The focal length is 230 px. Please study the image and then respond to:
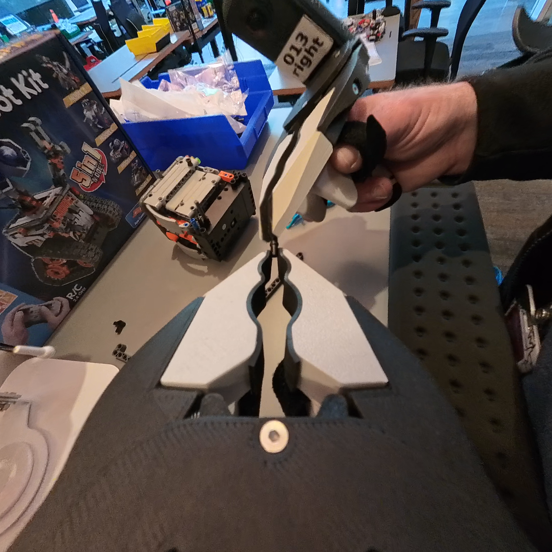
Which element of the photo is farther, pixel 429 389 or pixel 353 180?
pixel 353 180

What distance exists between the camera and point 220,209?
0.289 metres

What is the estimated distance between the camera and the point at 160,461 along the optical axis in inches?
1.80

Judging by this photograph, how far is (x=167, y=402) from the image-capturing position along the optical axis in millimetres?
59

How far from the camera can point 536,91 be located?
0.529ft

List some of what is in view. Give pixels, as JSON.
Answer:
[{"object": "small black pin", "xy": [273, 246]}, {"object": "black perforated beam", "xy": [273, 288]}]

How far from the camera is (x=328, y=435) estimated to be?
4.9 cm

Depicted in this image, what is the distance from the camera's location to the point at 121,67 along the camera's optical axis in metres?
1.964

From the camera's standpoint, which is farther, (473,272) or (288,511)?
(473,272)

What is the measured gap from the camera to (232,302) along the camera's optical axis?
0.300ft

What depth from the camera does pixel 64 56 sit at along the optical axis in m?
0.269

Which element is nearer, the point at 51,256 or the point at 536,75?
the point at 536,75

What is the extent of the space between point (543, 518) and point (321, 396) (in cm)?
21.3

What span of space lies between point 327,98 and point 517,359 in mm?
261

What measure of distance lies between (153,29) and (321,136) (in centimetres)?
311.5

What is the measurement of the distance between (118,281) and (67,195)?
0.127 metres

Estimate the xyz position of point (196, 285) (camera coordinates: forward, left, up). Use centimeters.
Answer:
(32.1, 11.0, -1.4)

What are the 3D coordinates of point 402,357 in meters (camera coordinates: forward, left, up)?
(0.070, -0.039, -0.025)
